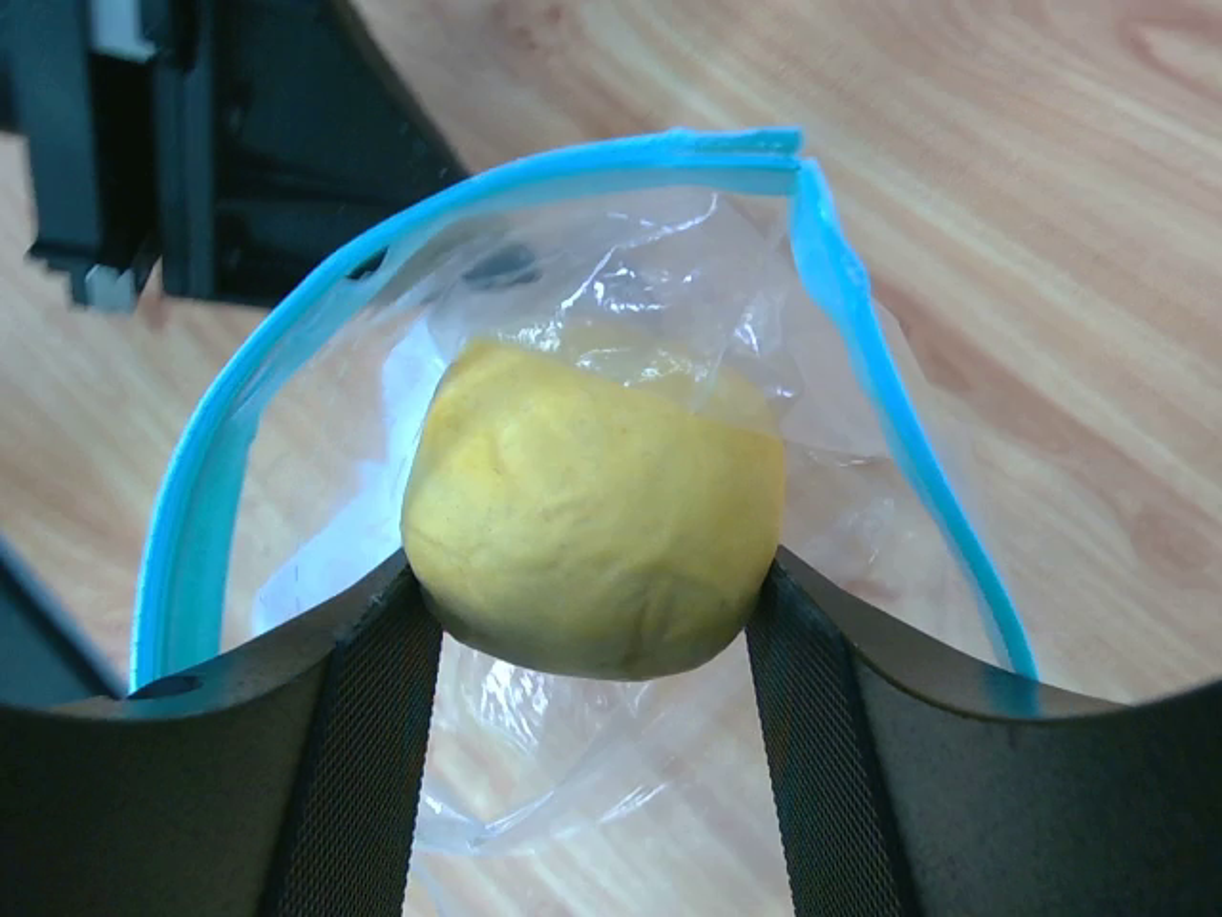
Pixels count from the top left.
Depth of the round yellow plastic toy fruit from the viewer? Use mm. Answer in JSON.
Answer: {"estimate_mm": 104}
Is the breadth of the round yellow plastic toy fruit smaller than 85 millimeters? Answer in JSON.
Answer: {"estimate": true}
